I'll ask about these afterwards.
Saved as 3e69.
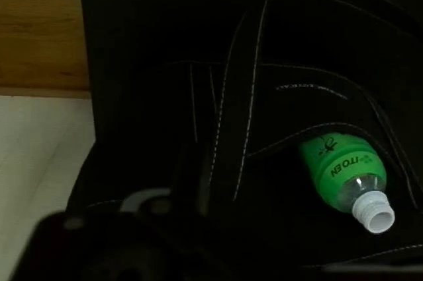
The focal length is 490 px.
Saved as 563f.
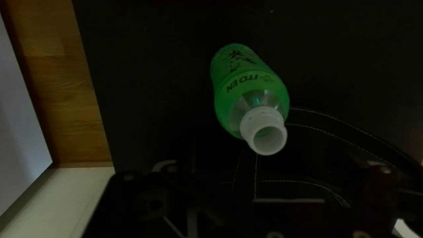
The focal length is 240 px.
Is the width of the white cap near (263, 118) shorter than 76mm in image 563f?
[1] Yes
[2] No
1
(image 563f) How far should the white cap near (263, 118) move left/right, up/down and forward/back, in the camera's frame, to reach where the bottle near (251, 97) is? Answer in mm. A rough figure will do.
Left by 5mm / up by 16mm / forward by 20mm.
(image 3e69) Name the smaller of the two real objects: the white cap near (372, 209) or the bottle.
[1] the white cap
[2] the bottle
1
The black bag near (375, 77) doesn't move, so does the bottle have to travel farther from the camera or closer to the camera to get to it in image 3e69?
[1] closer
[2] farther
2
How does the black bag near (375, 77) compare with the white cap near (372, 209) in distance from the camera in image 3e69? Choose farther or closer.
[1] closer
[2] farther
2
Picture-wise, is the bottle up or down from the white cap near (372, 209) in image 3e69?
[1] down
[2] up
2
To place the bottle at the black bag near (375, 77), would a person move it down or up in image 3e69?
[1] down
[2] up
2
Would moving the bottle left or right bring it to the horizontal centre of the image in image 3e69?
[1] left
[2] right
1
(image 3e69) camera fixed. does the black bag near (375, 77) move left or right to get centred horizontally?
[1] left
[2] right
1
